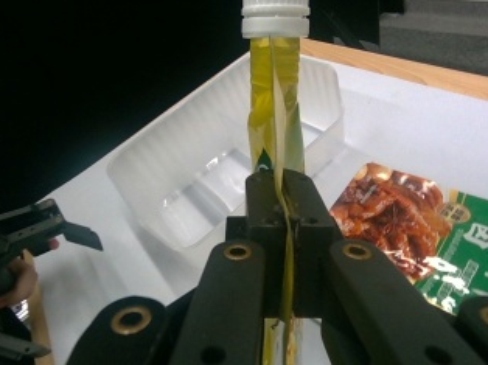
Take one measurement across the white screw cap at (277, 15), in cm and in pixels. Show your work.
Real span ≈ 2.1 cm
Edge pixels: (243, 15), (308, 15)
Apparent span = 308 - 243 = 65 px
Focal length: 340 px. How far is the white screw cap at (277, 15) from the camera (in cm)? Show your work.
Distance from the camera = focal length * real span / apparent span = 340 * 2.1 / 65 = 11.0 cm
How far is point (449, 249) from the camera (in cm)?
25.7
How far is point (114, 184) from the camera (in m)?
0.336
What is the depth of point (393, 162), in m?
0.344
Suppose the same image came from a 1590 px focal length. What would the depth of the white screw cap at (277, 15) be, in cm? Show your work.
Distance from the camera = focal length * real span / apparent span = 1590 * 2.1 / 65 = 51.4 cm
